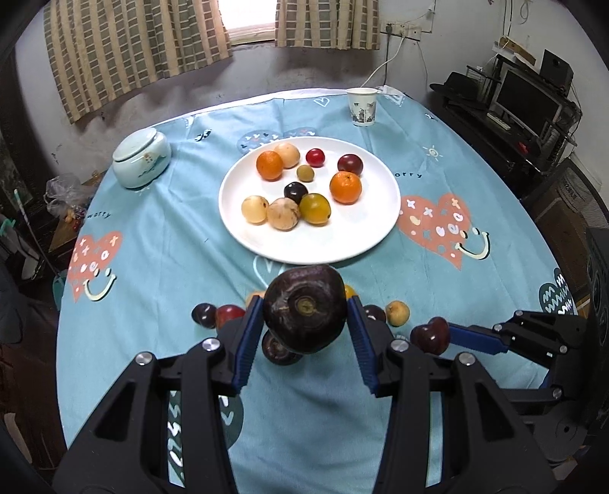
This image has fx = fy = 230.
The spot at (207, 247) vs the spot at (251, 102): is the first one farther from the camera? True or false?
false
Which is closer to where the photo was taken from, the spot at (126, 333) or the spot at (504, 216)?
The nearer one is the spot at (126, 333).
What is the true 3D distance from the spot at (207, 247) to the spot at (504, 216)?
Roughly 19.7 in.
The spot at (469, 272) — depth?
About 10.4 in from the camera.
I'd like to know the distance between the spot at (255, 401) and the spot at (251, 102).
They're about 25.8 in apart.
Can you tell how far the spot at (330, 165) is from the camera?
Somewhere near 14.9 in.
